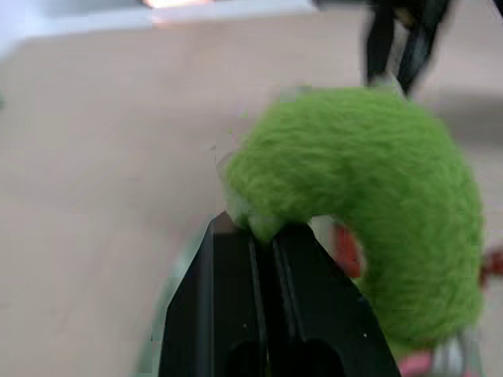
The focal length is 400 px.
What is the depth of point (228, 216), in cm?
8.3
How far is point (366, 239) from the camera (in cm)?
7.6
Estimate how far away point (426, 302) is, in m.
0.073
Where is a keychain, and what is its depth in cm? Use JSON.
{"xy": [375, 188], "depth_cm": 7.1}
